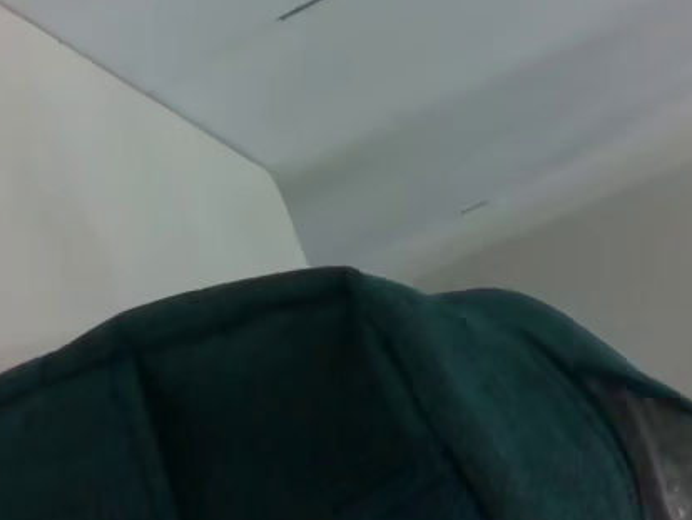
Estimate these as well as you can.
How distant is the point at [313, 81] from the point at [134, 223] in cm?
22.6
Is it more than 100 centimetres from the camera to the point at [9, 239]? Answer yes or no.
no
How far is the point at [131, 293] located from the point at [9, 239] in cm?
10.0
